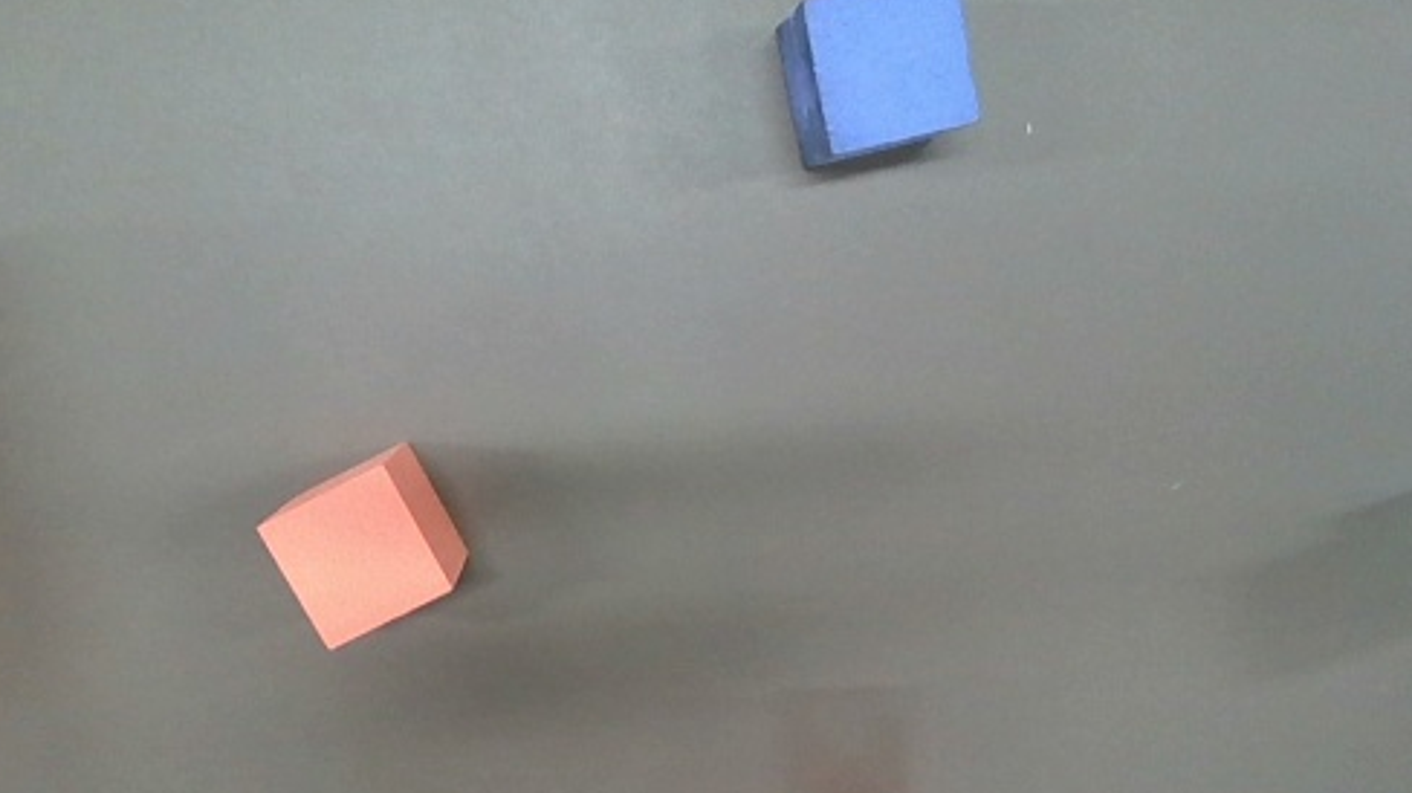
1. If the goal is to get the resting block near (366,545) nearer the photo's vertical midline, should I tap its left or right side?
left
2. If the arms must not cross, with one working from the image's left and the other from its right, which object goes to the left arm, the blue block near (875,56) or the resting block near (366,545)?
the resting block
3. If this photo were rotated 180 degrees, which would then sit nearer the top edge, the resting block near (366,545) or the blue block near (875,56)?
the resting block
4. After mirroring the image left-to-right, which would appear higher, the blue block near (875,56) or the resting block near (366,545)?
the blue block
